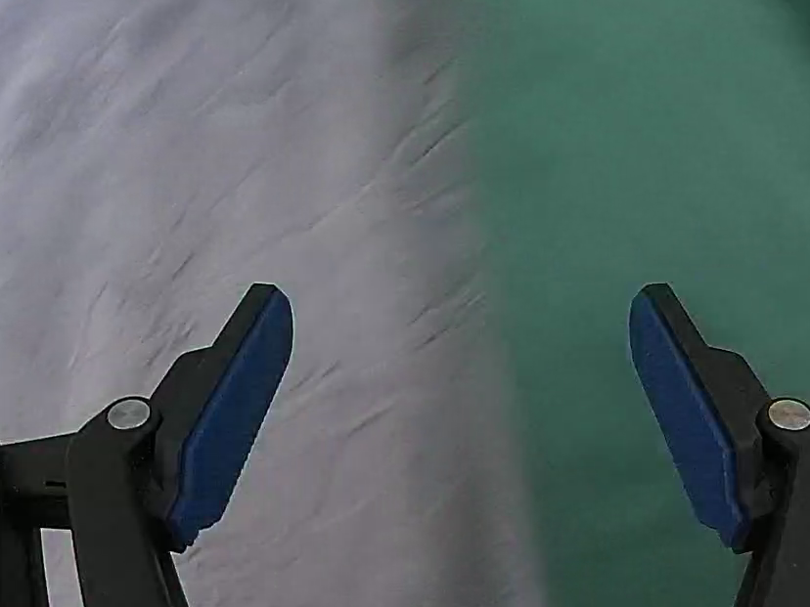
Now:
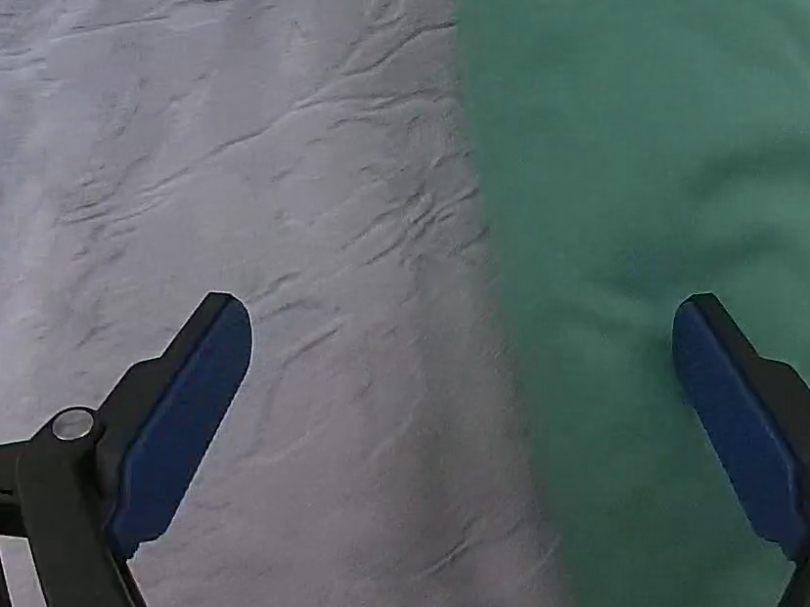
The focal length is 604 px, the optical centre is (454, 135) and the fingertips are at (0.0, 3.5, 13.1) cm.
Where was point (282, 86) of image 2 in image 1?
[331, 179]
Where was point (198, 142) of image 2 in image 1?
[251, 235]
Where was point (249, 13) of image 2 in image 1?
[296, 105]
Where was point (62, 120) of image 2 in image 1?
[118, 212]
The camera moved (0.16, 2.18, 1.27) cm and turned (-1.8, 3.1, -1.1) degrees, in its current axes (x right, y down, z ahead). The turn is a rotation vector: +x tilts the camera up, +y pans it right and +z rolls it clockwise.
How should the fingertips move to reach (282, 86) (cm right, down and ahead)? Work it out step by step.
Match in image 1: (331, 179)
Lens distortion: small
Corrected for the turn = (331, 179) rotated by (1.8, -3.1, 1.1) degrees = (296, 158)
Disparity in y = 158 − 86 = 72 px
Pixels from centre = 158 − 135 = 23 px
Depth = (focal length × move down − pixels from centre × move ahead) / disparity = (604 × 2.18 − 23 × 1.27) / 72 = (1316.72 − 29.21) / 72 = 1287.51 / 72 = 17.9 cm
Right of the camera ≈ -5.3 cm
Down from the camera ≈ -1.5 cm
From the fingertips = (right, down, depth) − fingertips = (-5.3, -1.5, 17.9) − (0.0, 3.5, 13.1) = (-5.3, -5.0, 4.8) cm
Between the fingers? no
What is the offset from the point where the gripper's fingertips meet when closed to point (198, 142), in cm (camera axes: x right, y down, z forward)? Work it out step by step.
Match in image 1: (251, 235)
Lens distortion: large, but it mostly cancels out here
Corrected for the turn = (251, 235) rotated by (1.8, -3.1, 1.1) degrees = (213, 213)
Disparity in y = 213 − 142 = 71 px
Pixels from centre = 213 − 135 = 78 px
Depth = (focal length × move down − pixels from centre × move ahead) / disparity = (604 × 2.18 − 78 × 1.27) / 71 = (1316.72 − 99.06) / 71 = 1217.66 / 71 = 17.2 cm
Right of the camera ≈ -7.8 cm
Down from the camera ≈ 0.2 cm
From the fingertips = (right, down, depth) − fingertips = (-7.8, 0.2, 17.2) − (0.0, 3.5, 13.1) = (-7.8, -3.3, 4.1) cm
Between the fingers? no
